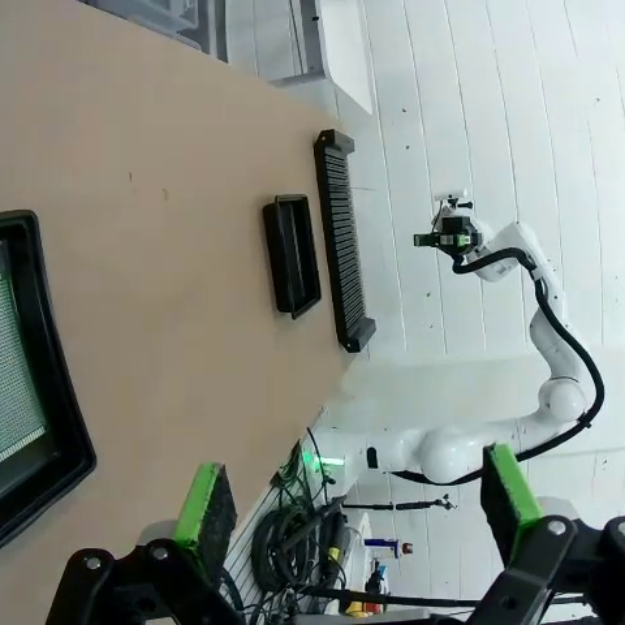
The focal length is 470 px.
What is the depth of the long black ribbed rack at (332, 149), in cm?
101.0
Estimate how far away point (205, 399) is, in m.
0.501
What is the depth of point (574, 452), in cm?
211.5
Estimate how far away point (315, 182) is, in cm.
93.4
